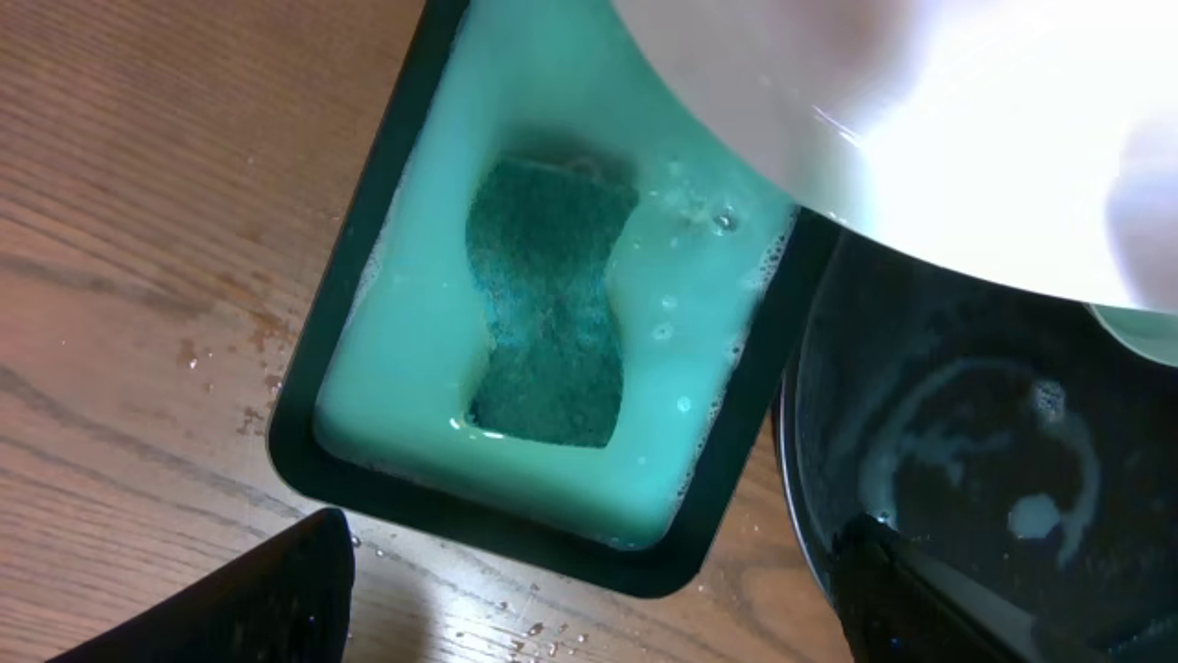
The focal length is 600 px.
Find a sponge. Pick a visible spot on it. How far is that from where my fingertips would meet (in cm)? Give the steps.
Where the fingertips would meet: at (587, 544), depth ~ 9.5 cm
Sponge: at (549, 212), depth ~ 25.7 cm
Forward = object depth - fingertip depth = 25.7 - 9.5 = 16.2 cm
Right of the fingertips ~ -1.8 cm
Down from the fingertips ~ -8.5 cm
Straight-line distance = sqrt(forward**2 + right**2 + down**2) = sqrt(16.2**2 + (-1.8)**2 + (-8.5)**2) = 18.4 cm
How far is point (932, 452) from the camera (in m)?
0.311
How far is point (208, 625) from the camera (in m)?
0.061
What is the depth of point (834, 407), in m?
0.298
